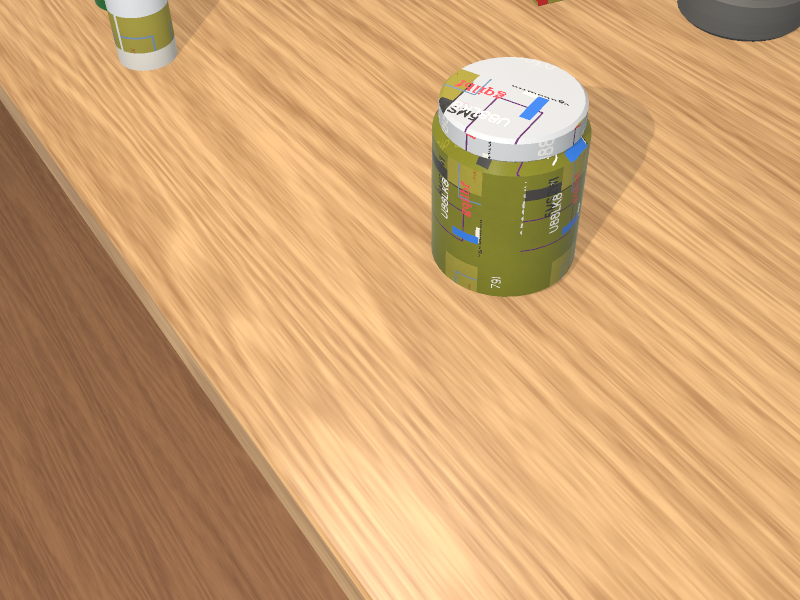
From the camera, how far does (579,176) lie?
55.8 centimetres

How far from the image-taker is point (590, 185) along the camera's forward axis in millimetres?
676

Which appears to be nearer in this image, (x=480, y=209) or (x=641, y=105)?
(x=480, y=209)

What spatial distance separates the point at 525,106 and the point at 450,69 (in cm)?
24.4

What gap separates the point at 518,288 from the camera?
1.945ft

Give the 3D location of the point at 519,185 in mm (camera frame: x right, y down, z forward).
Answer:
(62, -60, 538)

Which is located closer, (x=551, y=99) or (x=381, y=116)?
(x=551, y=99)

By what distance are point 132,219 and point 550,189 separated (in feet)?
0.905

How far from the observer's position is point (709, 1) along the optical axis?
78.4 centimetres

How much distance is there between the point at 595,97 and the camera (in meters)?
0.746

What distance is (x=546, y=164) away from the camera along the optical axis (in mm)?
536

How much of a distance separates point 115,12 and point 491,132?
358 millimetres

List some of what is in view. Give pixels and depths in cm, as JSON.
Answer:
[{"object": "jar", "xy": [508, 175], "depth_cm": 53.4}]

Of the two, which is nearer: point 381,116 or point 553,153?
point 553,153

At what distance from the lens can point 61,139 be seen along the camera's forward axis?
2.366 feet

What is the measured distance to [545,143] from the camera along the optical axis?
52.6 cm

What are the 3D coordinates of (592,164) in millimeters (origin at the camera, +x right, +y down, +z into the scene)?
(129, -91, 692)

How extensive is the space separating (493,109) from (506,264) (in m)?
0.089
